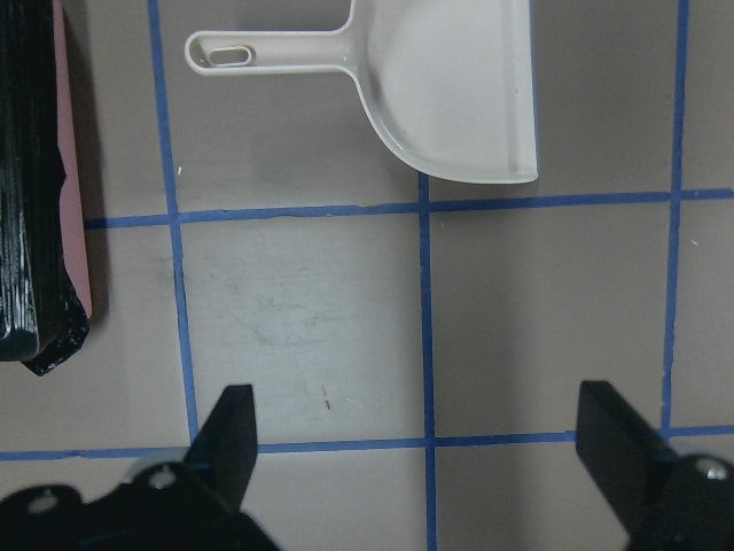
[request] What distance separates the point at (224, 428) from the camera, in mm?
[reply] approximately 121 mm
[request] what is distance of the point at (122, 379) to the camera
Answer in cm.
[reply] approximately 53.5 cm
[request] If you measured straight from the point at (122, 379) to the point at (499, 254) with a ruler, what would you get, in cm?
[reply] approximately 39.2 cm
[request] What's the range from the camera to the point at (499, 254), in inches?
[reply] approximately 20.3 in
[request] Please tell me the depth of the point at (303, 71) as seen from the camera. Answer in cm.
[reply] approximately 46.0 cm
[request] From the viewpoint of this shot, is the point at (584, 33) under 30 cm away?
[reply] no
